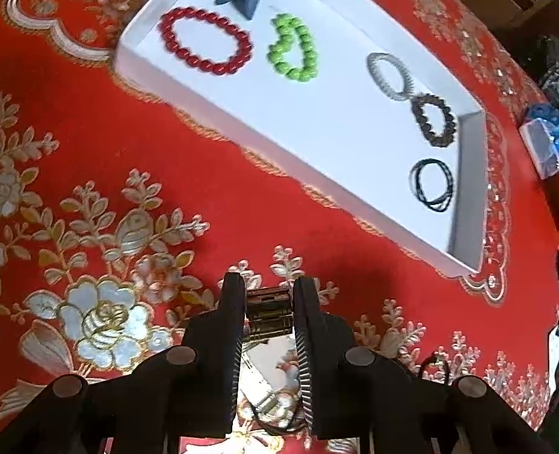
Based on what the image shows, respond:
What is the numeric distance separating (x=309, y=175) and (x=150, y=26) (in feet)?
0.499

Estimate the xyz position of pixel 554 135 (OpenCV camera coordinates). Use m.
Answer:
(0.456, -0.140, 0.475)

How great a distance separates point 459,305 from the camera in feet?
1.084

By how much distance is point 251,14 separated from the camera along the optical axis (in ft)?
0.872

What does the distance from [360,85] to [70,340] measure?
0.303m

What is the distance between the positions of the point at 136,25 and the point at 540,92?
86.0cm

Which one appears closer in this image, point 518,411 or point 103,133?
point 103,133

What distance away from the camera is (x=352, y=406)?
0.069 metres

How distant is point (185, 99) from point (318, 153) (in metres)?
0.108

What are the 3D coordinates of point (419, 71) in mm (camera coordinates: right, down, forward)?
(155, -169, 362)

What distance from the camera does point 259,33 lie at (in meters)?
0.269

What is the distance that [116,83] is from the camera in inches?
8.15

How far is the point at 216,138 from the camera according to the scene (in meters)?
0.236

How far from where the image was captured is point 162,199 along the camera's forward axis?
0.210 metres

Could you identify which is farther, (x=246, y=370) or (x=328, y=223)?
(x=328, y=223)

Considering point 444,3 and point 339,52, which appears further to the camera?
point 444,3

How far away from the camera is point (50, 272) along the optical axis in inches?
6.71

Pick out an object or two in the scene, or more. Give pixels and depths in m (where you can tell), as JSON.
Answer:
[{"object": "gold link watch band", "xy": [269, 310]}, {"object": "red tablecloth", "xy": [31, 144], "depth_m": 0.175}]
